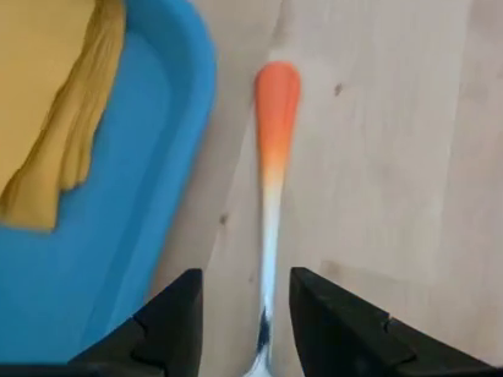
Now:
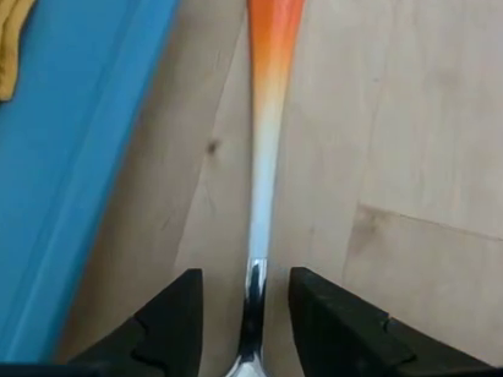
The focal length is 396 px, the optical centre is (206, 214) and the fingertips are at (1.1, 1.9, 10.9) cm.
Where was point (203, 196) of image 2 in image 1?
[218, 251]
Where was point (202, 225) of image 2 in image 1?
[217, 271]
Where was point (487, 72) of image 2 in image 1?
[412, 168]
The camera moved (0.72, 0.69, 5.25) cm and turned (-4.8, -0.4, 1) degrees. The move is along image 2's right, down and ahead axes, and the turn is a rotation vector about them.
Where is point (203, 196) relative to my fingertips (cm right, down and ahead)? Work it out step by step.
Same point in image 1: (218, 251)
Lens distortion: small
Corrected for the turn = (218, 251) rotated by (4.8, 0.4, -1) degrees = (221, 217)
Disparity in y = 217 − 196 = 21 px
Pixels from centre = 217 − 214 = 3 px
Depth = (focal length × move down − pixels from centre × move ahead) / disparity = (396 × 0.69 − 3 × 5.25) / 21 = (273.24 − 15.75) / 21 = 257.49 / 21 = 12.3 cm
Right of the camera = (x − centre x) × depth / focal length = (203 − 206) × 12.3 / 396 = -0.1 cm
Down from the camera = (y − centre y) × depth / focal length = (196 − 214) × 12.3 / 396 = -0.6 cm
From the fingertips = (right, down, depth) − fingertips = (-0.1, -0.6, 12.3) − (1.1, 1.9, 10.9) = (-1.2, -2.5, 1.4) cm
Would closing now pinch that exact spot? no
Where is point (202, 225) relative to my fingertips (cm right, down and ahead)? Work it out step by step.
Same point in image 1: (217, 271)
Lens distortion: small
Corrected for the turn = (217, 271) rotated by (4.8, 0.4, -1) degrees = (220, 237)
Disparity in x = 220 − 202 = 18 px
Pixels from centre = 220 − 206 = 14 px
Depth = (focal length × move right − pixels from centre × move ahead) / disparity = (396 × 0.72 − 14 × 5.25) / 18 = (285.12 − 73.5) / 18 = 211.62 / 18 = 11.8 cm
Right of the camera = (x − centre x) × depth / focal length = (202 − 206) × 11.8 / 396 = -0.1 cm
Down from the camera = (y − centre y) × depth / focal length = (225 − 214) × 11.8 / 396 = 0.3 cm
From the fingertips = (right, down, depth) − fingertips = (-0.1, 0.3, 11.8) − (1.1, 1.9, 10.9) = (-1.2, -1.6, 0.9) cm
Would closing now pinch that exact spot? maybe
